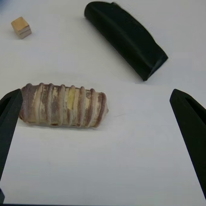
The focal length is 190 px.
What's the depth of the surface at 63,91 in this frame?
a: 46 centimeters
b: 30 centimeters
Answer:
b: 30 centimeters
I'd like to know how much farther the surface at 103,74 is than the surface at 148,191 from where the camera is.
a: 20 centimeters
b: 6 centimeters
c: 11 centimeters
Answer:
b: 6 centimeters
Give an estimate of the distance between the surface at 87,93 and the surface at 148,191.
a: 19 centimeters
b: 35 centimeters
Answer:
a: 19 centimeters
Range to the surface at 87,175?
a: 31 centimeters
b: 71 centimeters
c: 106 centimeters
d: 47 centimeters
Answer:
a: 31 centimeters
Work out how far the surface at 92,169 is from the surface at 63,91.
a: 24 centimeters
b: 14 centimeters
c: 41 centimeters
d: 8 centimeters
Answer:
b: 14 centimeters
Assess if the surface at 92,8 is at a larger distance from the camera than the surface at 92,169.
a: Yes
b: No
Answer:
a: Yes
